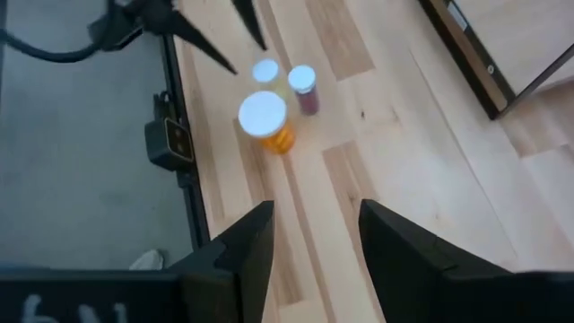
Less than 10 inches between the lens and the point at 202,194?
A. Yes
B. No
B.
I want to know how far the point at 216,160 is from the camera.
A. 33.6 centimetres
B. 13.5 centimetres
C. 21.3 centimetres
A.
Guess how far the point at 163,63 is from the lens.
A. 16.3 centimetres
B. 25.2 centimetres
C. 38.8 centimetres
C.
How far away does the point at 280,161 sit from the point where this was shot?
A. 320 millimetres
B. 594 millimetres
A.
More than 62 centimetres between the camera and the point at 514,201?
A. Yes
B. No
B.
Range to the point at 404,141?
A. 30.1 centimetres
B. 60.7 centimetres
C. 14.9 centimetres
A.
